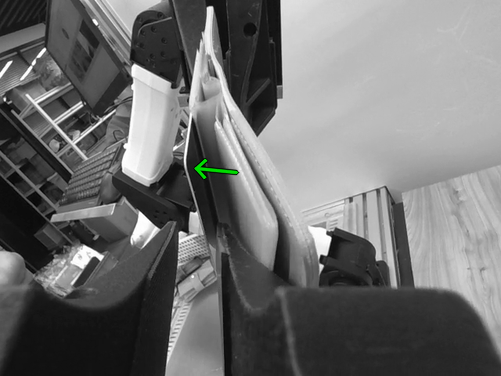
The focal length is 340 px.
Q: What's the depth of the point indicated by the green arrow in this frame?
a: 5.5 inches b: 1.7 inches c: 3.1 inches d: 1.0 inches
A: a
